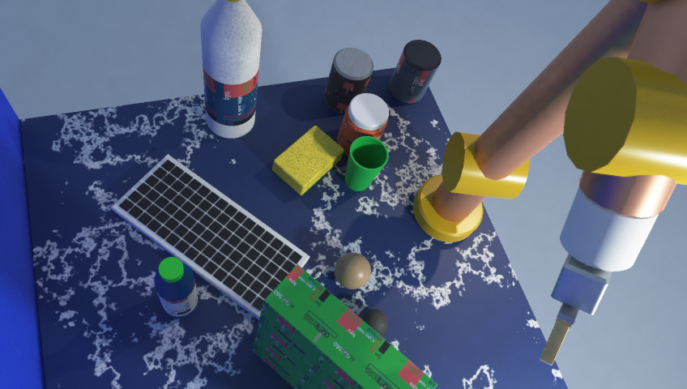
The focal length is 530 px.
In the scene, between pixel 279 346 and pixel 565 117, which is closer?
pixel 565 117

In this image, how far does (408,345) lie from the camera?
856mm

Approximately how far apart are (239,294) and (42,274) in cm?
29.2

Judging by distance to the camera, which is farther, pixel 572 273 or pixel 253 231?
pixel 253 231

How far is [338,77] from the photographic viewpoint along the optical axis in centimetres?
95.1

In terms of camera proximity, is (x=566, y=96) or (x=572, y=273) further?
(x=566, y=96)

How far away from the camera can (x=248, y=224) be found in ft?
2.880

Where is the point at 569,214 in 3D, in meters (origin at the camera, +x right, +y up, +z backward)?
(0.213, -0.019, -0.503)

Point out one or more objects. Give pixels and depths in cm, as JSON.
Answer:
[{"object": "sponge", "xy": [307, 160], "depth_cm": 92.7}, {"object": "jar", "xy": [363, 120], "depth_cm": 90.0}, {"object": "keyboard", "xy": [210, 233], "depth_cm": 85.8}, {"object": "ball", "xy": [352, 271], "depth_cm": 83.4}]

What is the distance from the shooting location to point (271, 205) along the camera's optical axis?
3.017 feet

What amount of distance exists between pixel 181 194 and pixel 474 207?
19.18 inches

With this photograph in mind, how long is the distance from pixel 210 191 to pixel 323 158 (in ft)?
0.661

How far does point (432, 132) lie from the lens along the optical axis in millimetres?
1056

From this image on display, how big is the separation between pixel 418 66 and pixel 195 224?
486 mm

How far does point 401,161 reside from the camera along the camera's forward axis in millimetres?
1011

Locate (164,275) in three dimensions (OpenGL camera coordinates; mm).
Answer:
(-225, -101, -672)

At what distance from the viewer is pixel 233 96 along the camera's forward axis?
85.6 cm

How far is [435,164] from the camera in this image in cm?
102.3
